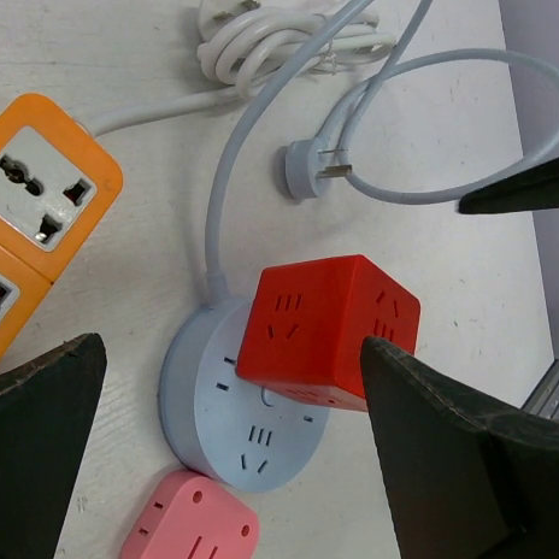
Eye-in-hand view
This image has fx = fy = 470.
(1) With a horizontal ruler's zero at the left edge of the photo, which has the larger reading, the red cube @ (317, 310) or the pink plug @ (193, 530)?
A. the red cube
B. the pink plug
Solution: A. the red cube
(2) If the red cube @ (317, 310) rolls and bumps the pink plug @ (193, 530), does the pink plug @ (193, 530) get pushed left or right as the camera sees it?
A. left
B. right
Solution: A. left
